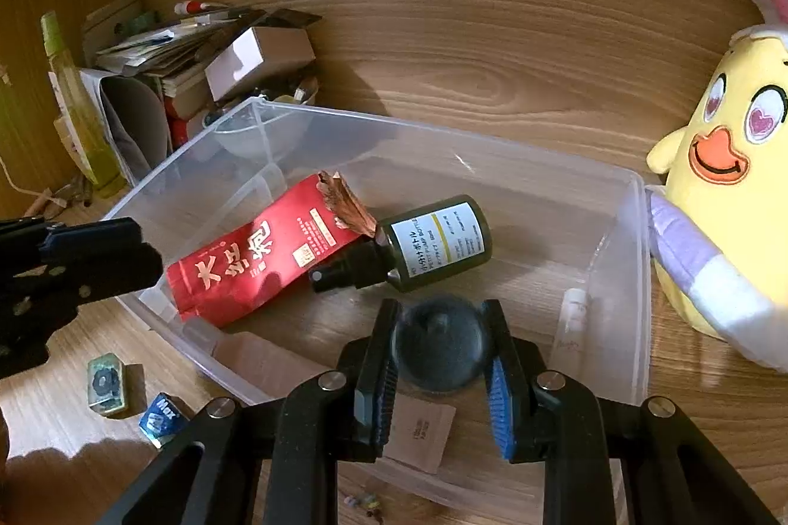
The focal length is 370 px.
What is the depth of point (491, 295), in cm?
20.4
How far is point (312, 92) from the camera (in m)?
0.28
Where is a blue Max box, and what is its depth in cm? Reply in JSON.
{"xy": [161, 418], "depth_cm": 13.3}
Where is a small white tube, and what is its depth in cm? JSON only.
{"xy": [573, 309], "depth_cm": 18.0}
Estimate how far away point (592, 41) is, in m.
0.22
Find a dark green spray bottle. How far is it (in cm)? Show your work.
Position in the image: (436, 243)
Edge pixels: (312, 284), (487, 223)
Span in pixels = sqrt((487 - 312)**2 + (284 - 223)**2) = 185 px
Actual span ~ 9.6 cm
Distance = focal length * actual span / span in pixels = 370 * 9.6 / 185 = 19.2 cm
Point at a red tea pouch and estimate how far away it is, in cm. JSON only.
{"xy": [246, 260], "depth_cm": 20.0}
